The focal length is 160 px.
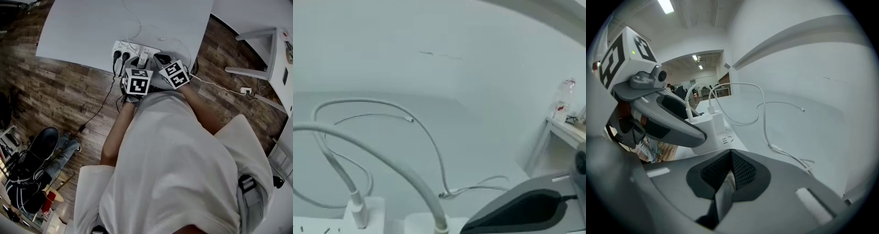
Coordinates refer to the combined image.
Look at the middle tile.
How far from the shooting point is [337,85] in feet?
3.04

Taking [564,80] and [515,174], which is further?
[564,80]

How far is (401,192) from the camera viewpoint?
0.22 m

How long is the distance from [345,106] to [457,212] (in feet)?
1.95

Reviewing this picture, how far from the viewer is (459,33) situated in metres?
0.92

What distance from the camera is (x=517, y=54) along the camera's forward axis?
3.179 feet

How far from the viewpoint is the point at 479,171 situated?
30.8cm

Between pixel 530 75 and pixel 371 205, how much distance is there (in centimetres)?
114.7

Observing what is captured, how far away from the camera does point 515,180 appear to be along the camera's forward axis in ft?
0.97

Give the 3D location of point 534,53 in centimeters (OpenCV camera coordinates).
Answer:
(57.1, -41.5, 96.9)

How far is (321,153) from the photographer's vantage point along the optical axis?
0.952ft

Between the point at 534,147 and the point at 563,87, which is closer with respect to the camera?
the point at 563,87

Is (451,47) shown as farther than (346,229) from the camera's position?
Yes

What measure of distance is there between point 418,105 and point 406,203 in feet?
1.82

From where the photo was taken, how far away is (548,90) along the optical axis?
41.05 inches

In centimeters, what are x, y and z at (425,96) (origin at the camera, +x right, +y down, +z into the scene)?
(-8.1, -11.4, 94.4)

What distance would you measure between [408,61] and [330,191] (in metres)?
0.85
